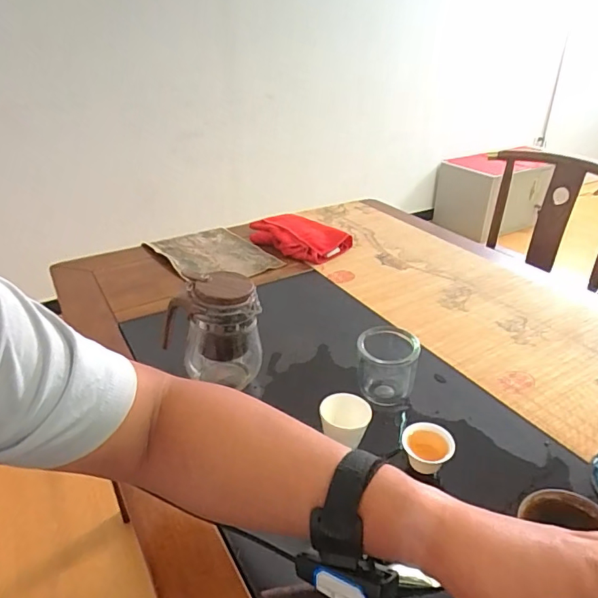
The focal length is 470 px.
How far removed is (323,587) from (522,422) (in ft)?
1.062

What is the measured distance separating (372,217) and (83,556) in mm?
1074

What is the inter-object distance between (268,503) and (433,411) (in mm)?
306

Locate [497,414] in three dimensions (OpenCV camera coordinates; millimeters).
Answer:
(234, 136, 558)

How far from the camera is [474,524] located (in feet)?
0.941

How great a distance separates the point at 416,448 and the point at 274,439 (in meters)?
0.225

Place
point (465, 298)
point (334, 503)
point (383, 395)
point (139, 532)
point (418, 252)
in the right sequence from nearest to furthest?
point (334, 503) < point (139, 532) < point (383, 395) < point (465, 298) < point (418, 252)

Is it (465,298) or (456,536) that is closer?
(456,536)

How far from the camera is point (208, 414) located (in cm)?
35.4

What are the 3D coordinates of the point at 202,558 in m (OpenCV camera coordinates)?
(-0.083, 0.225, 0.409)

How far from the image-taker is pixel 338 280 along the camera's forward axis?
0.845m

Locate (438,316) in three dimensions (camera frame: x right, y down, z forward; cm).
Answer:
(22.0, 2.7, 74.3)

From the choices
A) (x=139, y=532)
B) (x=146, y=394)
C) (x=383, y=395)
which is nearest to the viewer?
(x=146, y=394)

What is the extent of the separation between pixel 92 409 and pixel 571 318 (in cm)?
69.8

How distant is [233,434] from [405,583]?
20.4cm

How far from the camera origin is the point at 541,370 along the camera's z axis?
2.048ft

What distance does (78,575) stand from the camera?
3.622 ft

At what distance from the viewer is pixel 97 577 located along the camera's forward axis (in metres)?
1.100

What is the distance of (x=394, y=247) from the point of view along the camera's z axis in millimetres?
963

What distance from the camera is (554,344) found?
67.4cm

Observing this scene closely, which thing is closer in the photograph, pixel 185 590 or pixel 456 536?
pixel 456 536

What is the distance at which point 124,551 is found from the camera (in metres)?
1.149

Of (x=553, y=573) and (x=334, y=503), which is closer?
(x=553, y=573)
